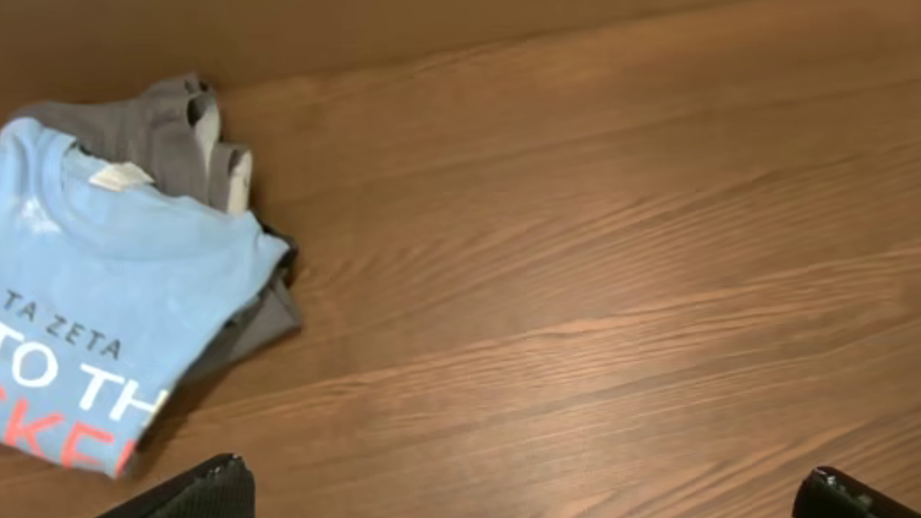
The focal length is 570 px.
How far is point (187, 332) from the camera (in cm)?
45.9
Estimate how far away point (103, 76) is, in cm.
60.5
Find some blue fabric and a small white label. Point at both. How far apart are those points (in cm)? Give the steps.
Blue fabric: pixel (110, 275), depth: about 45.4 cm
Small white label: pixel (122, 177), depth: about 48.8 cm
Gap in the image plane: about 8.7 cm
Depth gap = 48.8 - 45.4 = 3.4 cm
Straight-line distance = sqrt(gap in the image plane^2 + depth gap^2) = sqrt(8.7^2 + 3.4^2) = 9.3 cm
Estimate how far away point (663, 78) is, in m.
0.695
